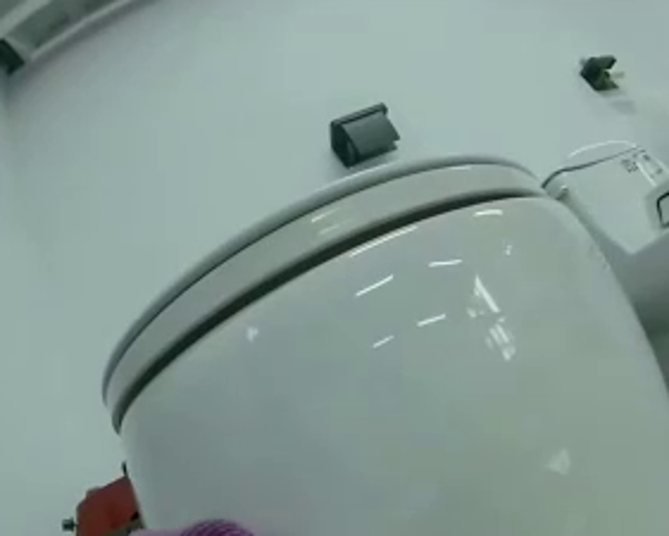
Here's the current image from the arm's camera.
What is the distance between the camera and the bowl at (x=448, y=429), in centimeters? Answer in JSON.
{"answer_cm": 10.6}
What is the distance between the camera and the surface at (x=536, y=449), in centimeters? Answer in JSON.
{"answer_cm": 11.0}
What is the distance between the camera and the surface at (x=251, y=337), in centimeters? Answer in JSON.
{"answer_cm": 11.6}
What is the distance between the camera and the surface at (x=105, y=217), in centimeters? Answer in JSON.
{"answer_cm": 112.7}
What is the distance between the camera and the surface at (x=317, y=370), in centimeters? Answer in JSON.
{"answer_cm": 11.1}
What is the distance between the camera and the surface at (x=424, y=522), in centimeters? Answer in JSON.
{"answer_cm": 9.4}
